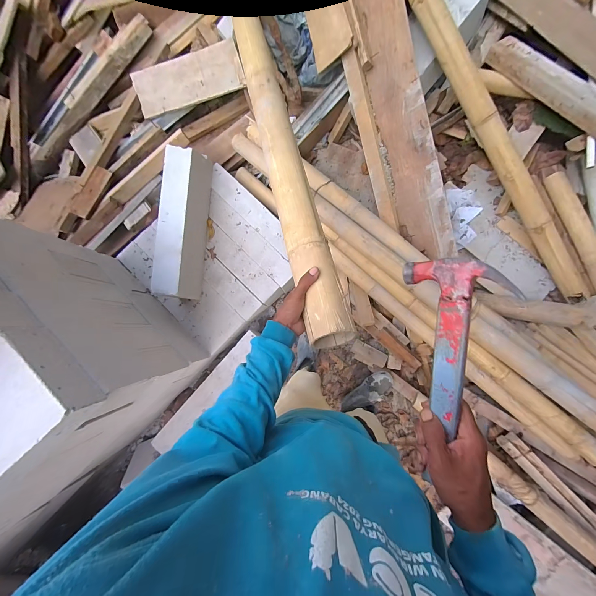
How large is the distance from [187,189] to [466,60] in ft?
3.40

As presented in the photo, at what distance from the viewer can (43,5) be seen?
1.18m

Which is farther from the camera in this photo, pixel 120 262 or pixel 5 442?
pixel 120 262

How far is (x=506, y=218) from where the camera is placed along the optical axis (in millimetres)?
1197

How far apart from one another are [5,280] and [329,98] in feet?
4.16

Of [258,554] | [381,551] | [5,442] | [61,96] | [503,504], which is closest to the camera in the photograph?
[258,554]

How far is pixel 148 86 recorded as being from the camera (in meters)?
1.14

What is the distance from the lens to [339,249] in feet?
3.85

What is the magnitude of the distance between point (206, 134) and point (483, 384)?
1603mm

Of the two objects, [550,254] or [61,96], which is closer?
[550,254]

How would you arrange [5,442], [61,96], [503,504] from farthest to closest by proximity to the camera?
[61,96], [503,504], [5,442]

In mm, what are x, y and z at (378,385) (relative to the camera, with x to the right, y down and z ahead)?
(353, 381, 1206)

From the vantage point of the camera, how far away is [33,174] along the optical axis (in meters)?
1.25

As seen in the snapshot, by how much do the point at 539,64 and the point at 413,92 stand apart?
45.1 centimetres

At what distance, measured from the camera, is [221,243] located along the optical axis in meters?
1.16

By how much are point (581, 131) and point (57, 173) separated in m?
2.15

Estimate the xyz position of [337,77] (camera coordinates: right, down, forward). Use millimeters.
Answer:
(169, -931, 1167)

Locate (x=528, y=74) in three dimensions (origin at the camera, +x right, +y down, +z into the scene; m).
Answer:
(0.837, -0.810, 1.003)

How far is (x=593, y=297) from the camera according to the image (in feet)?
3.60

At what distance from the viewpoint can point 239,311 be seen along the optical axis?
1.14 meters

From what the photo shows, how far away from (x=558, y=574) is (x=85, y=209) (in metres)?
2.25

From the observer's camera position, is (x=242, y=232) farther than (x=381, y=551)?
Yes

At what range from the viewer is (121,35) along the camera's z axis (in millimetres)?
1196
